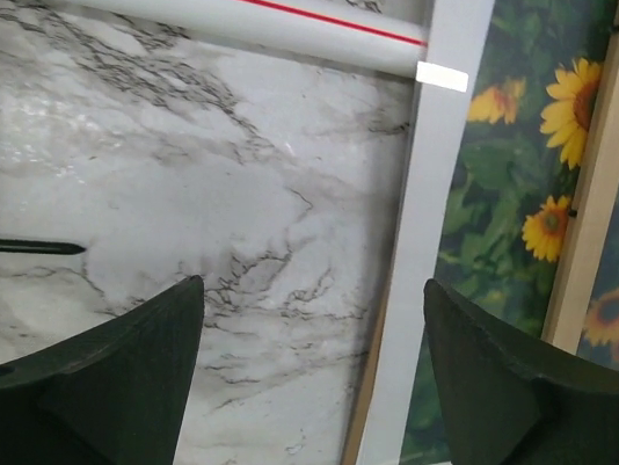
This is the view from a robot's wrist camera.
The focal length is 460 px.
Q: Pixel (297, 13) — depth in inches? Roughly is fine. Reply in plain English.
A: I'd estimate 8 inches.
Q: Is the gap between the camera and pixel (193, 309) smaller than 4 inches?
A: no
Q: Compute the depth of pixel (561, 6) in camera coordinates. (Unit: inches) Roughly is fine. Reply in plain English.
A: About 9 inches.
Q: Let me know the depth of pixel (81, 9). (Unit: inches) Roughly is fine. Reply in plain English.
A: 8 inches or so.
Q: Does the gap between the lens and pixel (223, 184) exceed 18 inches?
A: no
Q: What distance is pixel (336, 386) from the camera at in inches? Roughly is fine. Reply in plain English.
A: Its depth is about 10 inches.
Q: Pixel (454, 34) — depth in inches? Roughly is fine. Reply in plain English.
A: Close to 8 inches.
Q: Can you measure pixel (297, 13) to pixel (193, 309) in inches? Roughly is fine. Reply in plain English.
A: That's roughly 5 inches.
